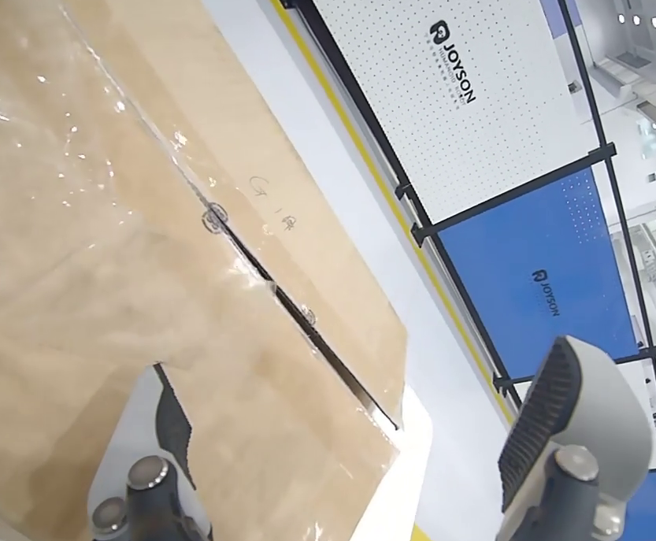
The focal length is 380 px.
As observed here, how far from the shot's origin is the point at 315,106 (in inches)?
78.03

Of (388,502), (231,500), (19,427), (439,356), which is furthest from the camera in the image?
(439,356)

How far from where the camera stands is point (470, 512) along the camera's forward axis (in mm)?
1833

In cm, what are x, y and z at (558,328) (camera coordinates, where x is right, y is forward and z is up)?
(161.0, 246.1, -42.6)

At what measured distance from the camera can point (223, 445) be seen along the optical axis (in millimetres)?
145

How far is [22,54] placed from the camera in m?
0.14

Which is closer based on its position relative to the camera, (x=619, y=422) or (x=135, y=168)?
(x=619, y=422)

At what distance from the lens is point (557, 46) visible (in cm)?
181.0

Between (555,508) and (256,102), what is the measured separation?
0.837ft

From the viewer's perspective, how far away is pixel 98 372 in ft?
0.42

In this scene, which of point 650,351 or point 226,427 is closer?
point 226,427

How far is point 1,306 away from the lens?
11.6 centimetres

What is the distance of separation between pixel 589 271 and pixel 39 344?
8.842 ft

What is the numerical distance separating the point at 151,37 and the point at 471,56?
217.8 centimetres

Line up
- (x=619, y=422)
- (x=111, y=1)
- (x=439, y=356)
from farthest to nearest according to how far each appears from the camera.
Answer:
(x=439, y=356), (x=111, y=1), (x=619, y=422)

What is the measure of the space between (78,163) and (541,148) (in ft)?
7.69

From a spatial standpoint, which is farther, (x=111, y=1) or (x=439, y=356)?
(x=439, y=356)

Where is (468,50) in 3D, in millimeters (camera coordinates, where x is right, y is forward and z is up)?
(699, 1971, 1093)

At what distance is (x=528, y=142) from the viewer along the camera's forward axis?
2051 millimetres

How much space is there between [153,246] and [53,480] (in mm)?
81

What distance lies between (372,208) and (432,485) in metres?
1.45

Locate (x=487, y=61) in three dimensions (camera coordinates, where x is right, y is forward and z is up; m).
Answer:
(0.794, 1.955, 1.040)

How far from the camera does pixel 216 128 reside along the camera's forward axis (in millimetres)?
206
